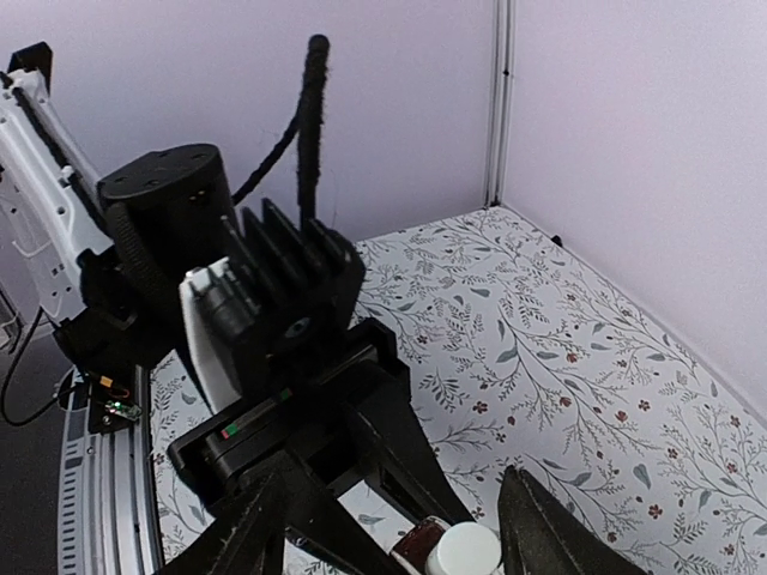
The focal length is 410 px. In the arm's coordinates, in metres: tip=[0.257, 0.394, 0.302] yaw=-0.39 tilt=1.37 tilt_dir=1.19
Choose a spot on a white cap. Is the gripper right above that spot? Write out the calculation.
White cap: at (467, 550)
Spot straight below the gripper: below the image
Gap right in the image: about 0.018 m
Gap up in the image: about -0.017 m (measured in the arm's xy plane; from this camera angle, the point appears above the landing spot)
Image right, in the arm's axes = (cos(yaw), sin(yaw)) = (cos(-0.39), sin(-0.39)) = (0.925, -0.380)
Image up, in the arm's axes = (-sin(yaw), cos(yaw)) = (0.380, 0.925)
Move = gap right * image right + gap up * image up = 0.018 * (0.925, -0.380) + (-0.017) * (0.380, 0.925) = (0.010, -0.023) m
Target = tip + move = (0.257, 0.394) + (0.010, -0.023) = (0.267, 0.371) m
Length of the move = sqrt(0.010^2 + (-0.023)^2) = 0.025 m
Lined up (within 0.02 m)? 0.025 >= 0.02, so no
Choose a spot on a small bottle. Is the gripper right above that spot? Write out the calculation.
Small bottle: at (444, 548)
Spot straight below the gripper: below the image
Gap right in the image: about 0.012 m
Gap up in the image: about -0.016 m (measured in the arm's xy plane; from this camera angle, the point appears above the landing spot)
Image right, in the arm's axes = (cos(yaw), sin(yaw)) = (cos(-0.39), sin(-0.39)) = (0.925, -0.380)
Image up, in the arm's axes = (-sin(yaw), cos(yaw)) = (0.380, 0.925)
Move = gap right * image right + gap up * image up = 0.012 * (0.925, -0.380) + (-0.016) * (0.380, 0.925) = (0.005, -0.019) m
Target = tip + move = (0.257, 0.394) + (0.005, -0.019) = (0.262, 0.375) m
Length of the move = sqrt(0.005^2 + (-0.019)^2) = 0.01965 m
Lined up (within 0.02 m)? 0.01965 < 0.02, so yes
